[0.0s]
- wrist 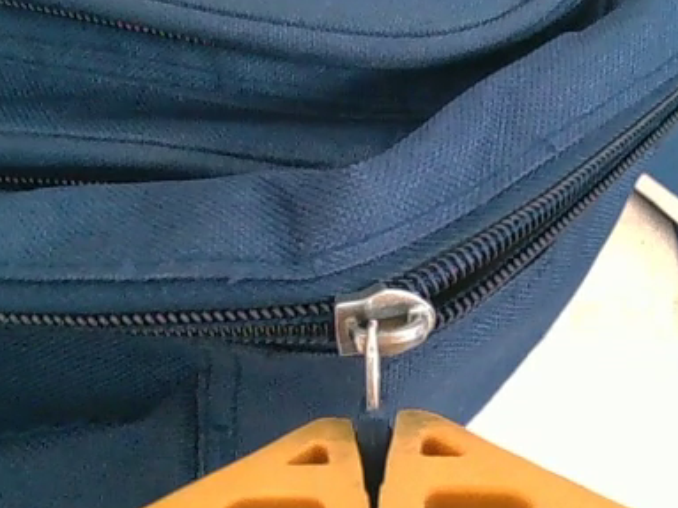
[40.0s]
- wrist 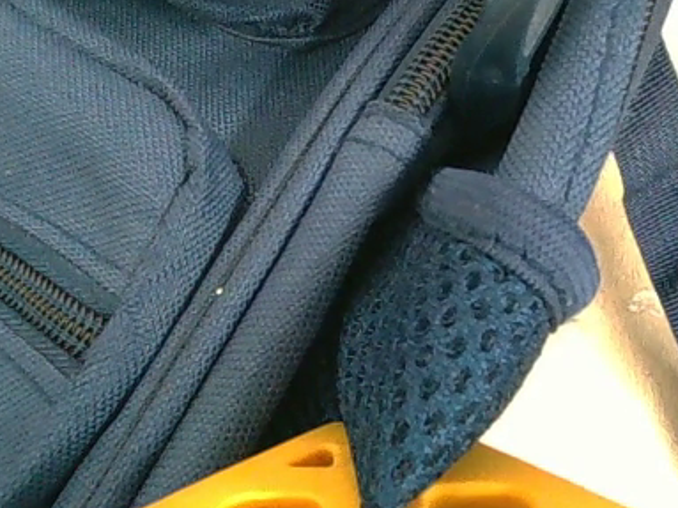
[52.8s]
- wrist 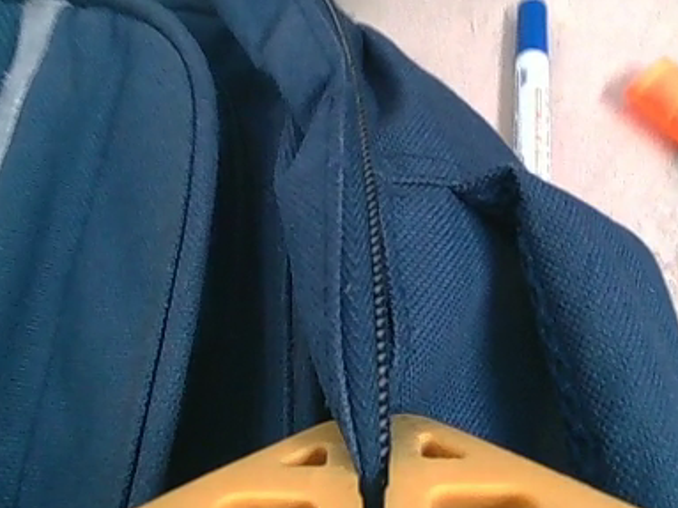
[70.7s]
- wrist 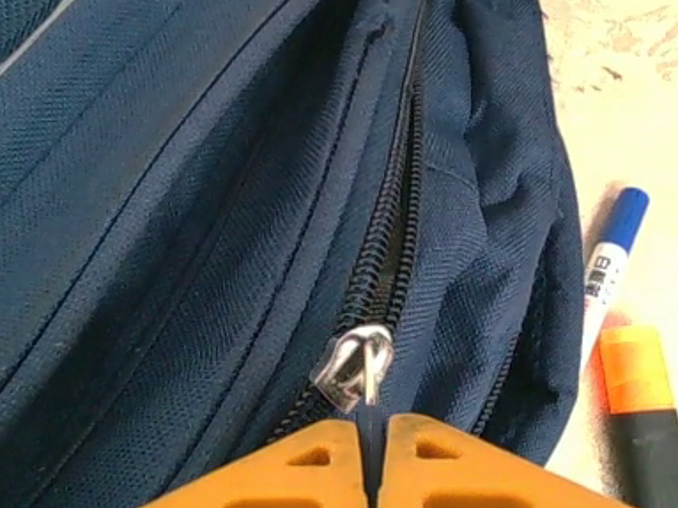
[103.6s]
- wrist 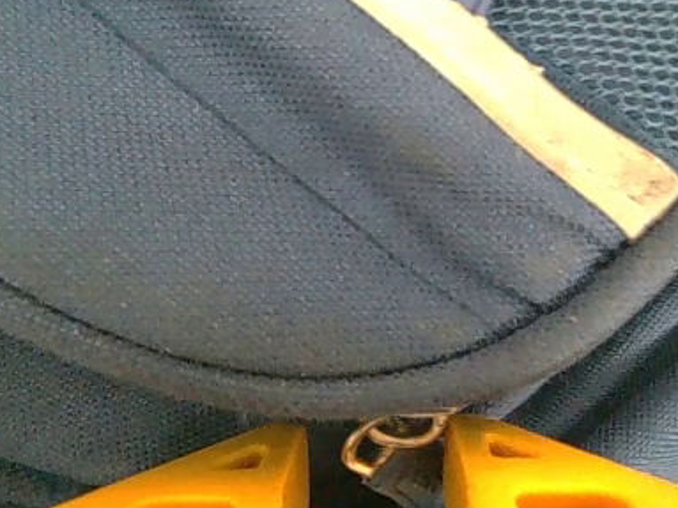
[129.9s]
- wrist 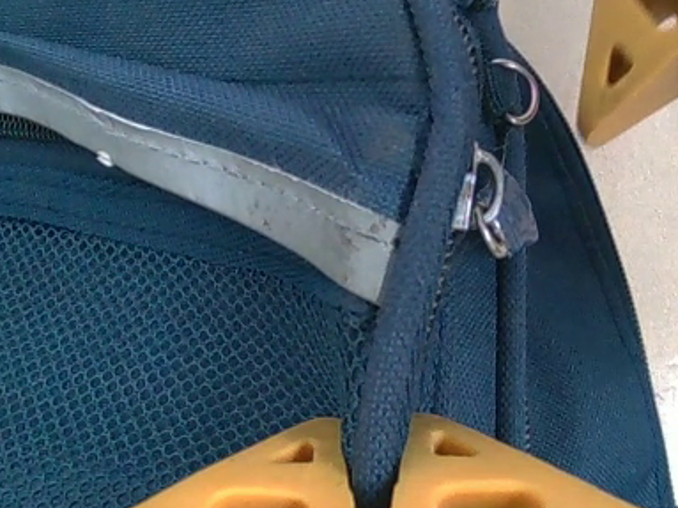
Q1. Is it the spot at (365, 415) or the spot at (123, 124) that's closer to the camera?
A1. the spot at (365, 415)

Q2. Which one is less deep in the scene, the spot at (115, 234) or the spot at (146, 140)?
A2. the spot at (146, 140)

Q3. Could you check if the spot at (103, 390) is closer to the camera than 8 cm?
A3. no

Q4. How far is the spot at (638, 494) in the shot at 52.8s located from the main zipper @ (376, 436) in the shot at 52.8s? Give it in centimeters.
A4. approximately 3.7 cm

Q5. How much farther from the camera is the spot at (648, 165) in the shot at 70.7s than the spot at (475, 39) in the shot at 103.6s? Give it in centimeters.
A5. 25.4 cm

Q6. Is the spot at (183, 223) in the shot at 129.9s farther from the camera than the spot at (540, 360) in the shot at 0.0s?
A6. no

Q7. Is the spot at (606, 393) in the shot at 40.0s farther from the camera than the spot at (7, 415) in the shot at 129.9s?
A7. yes

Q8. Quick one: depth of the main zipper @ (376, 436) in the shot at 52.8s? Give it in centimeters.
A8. approximately 8.2 cm

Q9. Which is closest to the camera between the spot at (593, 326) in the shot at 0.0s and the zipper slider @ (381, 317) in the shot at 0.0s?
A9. the zipper slider @ (381, 317) in the shot at 0.0s

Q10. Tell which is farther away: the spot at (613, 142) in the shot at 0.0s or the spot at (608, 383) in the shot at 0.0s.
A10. the spot at (608, 383) in the shot at 0.0s

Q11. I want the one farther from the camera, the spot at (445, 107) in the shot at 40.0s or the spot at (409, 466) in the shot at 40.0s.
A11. the spot at (445, 107) in the shot at 40.0s

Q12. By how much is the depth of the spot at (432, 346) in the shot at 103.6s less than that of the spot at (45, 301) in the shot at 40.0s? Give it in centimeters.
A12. 6.6 cm

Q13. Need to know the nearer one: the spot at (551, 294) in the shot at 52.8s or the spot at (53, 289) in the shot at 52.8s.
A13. the spot at (551, 294) in the shot at 52.8s

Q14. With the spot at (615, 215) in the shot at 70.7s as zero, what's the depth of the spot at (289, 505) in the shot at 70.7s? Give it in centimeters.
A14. approximately -22.2 cm

